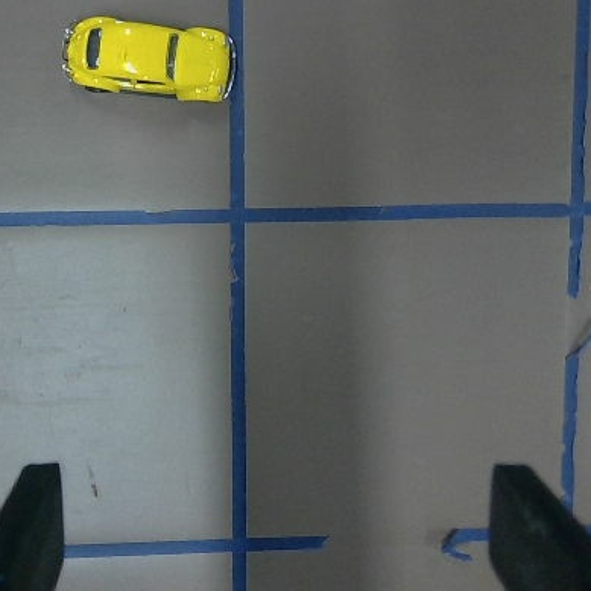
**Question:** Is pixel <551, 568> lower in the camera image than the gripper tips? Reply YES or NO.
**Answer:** YES.

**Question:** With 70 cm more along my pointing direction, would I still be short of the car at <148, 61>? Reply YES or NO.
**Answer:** NO.

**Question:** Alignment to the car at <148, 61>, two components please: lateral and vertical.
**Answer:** 5.8 cm to the left and 13.0 cm up.

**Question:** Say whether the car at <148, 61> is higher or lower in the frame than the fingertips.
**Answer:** Higher.

